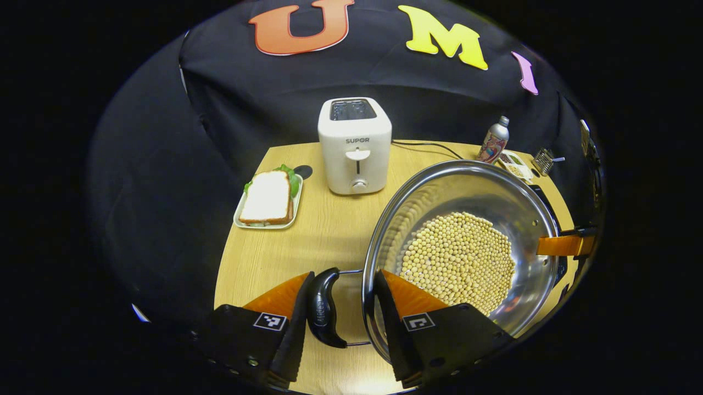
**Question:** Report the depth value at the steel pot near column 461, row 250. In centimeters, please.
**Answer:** Roughly 15.9 centimetres.

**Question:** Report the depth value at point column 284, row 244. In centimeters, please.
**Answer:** Roughly 27.1 centimetres.

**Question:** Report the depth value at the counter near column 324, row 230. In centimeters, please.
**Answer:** Roughly 29.1 centimetres.

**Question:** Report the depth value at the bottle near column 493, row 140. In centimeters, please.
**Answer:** Roughly 30.6 centimetres.

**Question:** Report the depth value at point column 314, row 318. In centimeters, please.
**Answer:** Roughly 8.2 centimetres.

